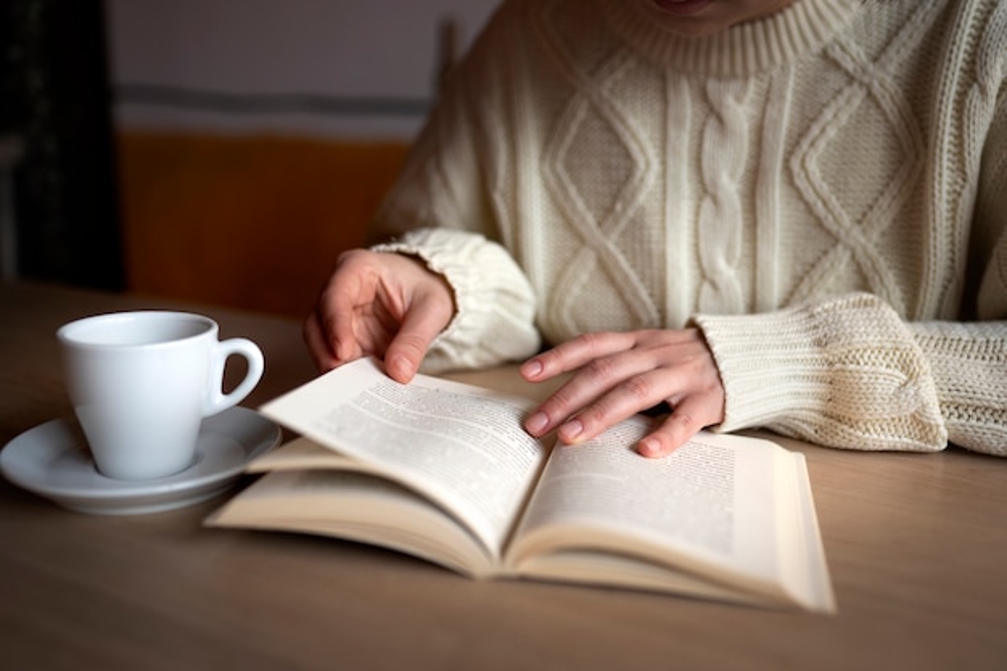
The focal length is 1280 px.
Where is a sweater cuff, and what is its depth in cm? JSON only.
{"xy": [829, 375], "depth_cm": 68.2}
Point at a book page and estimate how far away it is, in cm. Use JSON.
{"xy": [669, 507], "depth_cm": 55.5}
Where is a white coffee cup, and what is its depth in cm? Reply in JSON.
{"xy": [150, 386], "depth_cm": 57.1}
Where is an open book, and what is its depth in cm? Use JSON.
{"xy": [534, 494], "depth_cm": 57.3}
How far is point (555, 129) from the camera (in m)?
0.896
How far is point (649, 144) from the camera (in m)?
0.860
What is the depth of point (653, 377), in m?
0.654
